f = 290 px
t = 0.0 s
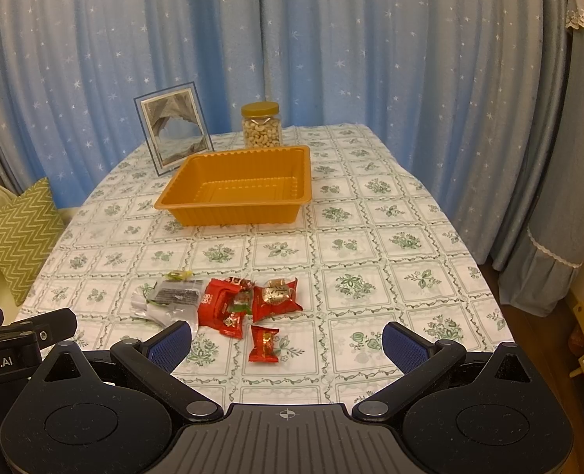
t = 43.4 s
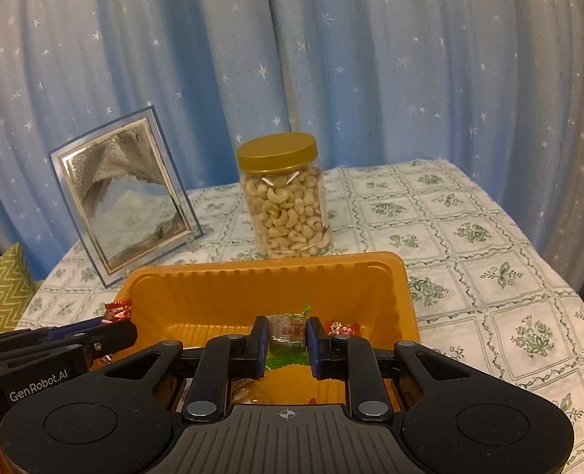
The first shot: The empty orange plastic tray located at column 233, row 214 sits 48.8 centimeters from the camera.
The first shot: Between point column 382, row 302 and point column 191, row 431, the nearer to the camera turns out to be point column 191, row 431.
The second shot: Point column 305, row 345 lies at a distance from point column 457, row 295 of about 22.0 centimeters.
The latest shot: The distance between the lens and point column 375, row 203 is 44.4 centimeters.
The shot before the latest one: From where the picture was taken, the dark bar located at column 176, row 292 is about 36.8 centimeters away.
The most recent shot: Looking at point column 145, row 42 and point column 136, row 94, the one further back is point column 136, row 94.
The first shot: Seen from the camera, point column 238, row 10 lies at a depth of 67.5 centimeters.
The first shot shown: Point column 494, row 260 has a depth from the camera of 132.0 centimeters.
